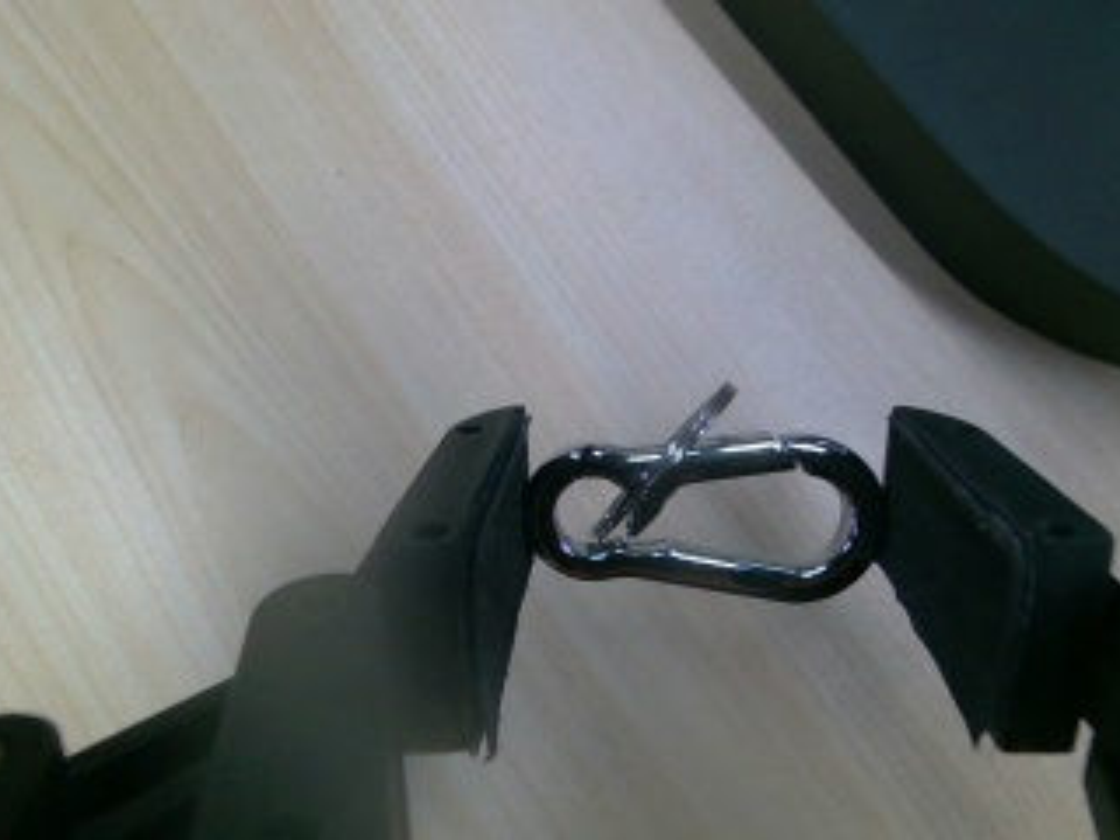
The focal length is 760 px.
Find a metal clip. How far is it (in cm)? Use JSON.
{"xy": [687, 460], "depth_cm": 9.0}
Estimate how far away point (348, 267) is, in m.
0.154
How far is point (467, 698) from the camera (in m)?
0.073
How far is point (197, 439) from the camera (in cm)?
15.2
